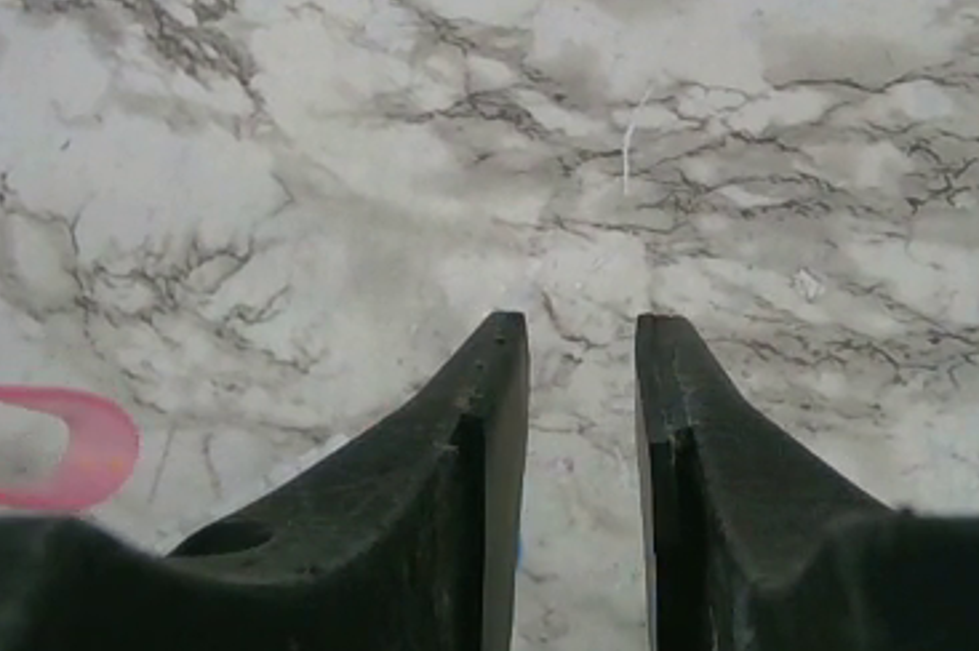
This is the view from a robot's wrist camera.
Question: how much distance between gripper fingers and the pink tag
Options: 156 millimetres | 341 millimetres | 747 millimetres
Answer: 341 millimetres

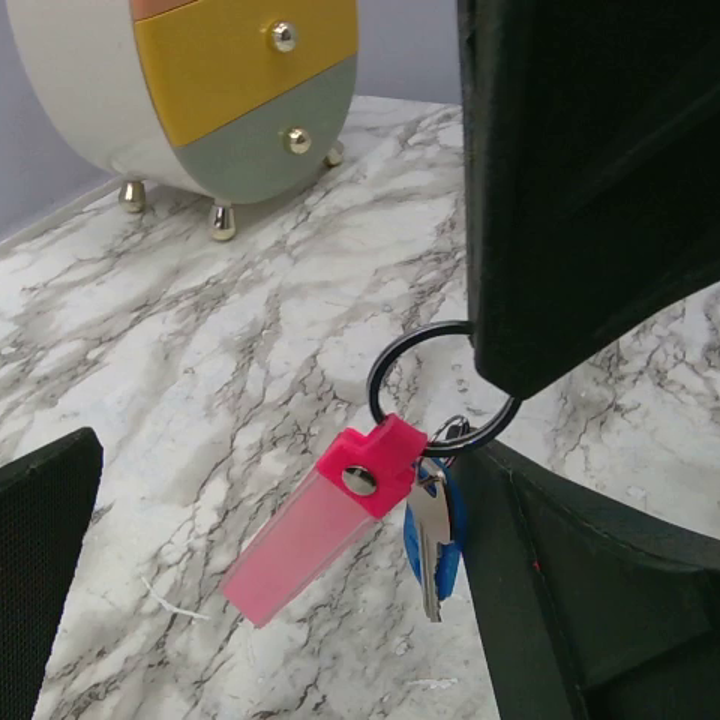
Question: how much distance between gripper fingers and the pink tag
Options: 23 millimetres | 97 millimetres | 47 millimetres
Answer: 23 millimetres

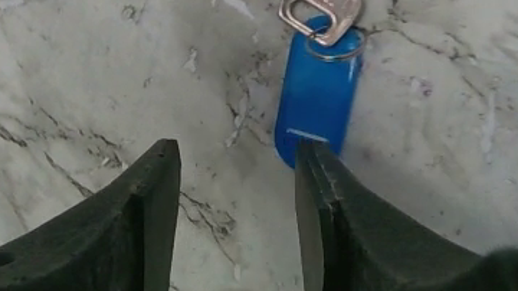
Question: how much distance between gripper fingers and the tiny blue-headed key
Options: 37 millimetres | 19 millimetres
Answer: 37 millimetres

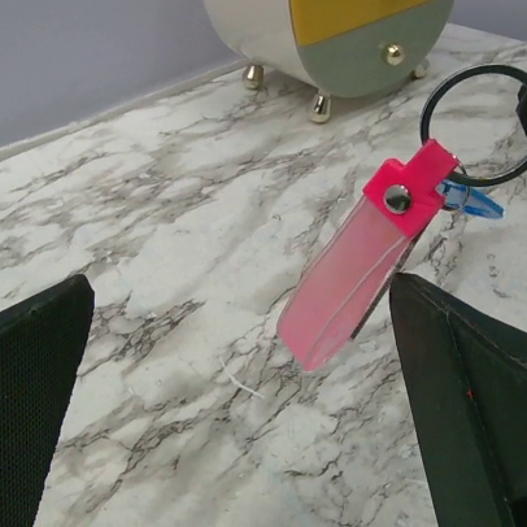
Question: how much distance between gripper fingers and the pink tag
Answer: 30 millimetres

